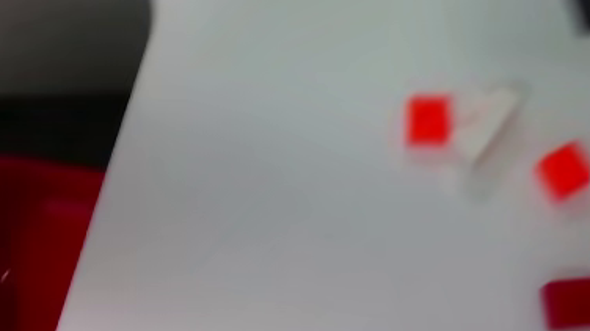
### How wide is the small red block located at column 567, row 168 where the fingers would close on it? In m, please.
About 0.020 metres.

